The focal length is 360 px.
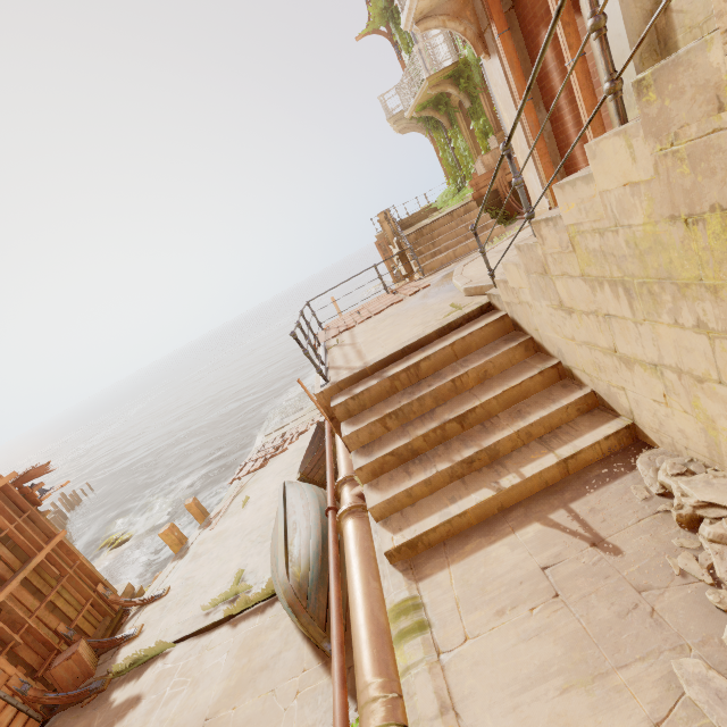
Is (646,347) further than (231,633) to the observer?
No

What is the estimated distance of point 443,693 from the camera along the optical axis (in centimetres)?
262

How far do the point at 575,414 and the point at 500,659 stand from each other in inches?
102

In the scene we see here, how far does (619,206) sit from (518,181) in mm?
1377

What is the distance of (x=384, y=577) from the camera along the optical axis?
374 centimetres

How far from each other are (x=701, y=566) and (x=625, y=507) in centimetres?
68

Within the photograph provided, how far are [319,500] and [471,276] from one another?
5540mm

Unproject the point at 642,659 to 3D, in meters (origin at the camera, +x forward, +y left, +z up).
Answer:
(2.29, -1.76, -1.86)

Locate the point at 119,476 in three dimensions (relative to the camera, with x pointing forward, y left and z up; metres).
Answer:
(38.22, 25.62, -11.88)

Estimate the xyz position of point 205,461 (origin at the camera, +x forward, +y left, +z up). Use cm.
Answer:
(2892, 1261, -782)

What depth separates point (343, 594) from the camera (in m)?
5.79

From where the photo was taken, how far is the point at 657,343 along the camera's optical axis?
9.45 feet

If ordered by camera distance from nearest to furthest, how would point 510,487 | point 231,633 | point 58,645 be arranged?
1. point 510,487
2. point 231,633
3. point 58,645

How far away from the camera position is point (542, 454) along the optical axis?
12.8ft

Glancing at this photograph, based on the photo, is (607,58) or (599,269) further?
(599,269)

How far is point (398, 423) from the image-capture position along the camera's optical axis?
4965mm

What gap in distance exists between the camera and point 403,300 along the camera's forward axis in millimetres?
8992

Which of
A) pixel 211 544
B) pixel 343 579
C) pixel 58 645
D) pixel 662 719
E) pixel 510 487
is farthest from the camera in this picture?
pixel 211 544

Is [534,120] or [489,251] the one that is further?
[489,251]

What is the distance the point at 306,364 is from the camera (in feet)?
140

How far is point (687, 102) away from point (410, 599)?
13.2ft

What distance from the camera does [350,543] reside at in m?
5.46

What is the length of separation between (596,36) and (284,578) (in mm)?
6918
